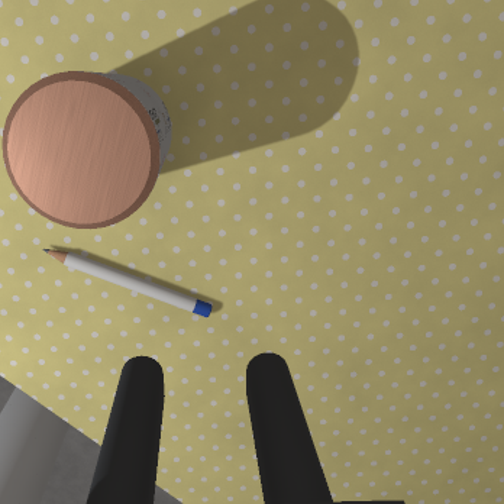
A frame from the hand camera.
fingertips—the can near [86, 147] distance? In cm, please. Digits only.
12.1
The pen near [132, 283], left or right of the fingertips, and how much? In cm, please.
left: 5.0
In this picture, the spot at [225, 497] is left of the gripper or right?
right
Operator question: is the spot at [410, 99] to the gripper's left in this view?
No
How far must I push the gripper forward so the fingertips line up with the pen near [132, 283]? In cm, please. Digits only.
19.2
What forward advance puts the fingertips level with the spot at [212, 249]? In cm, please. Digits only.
20.2
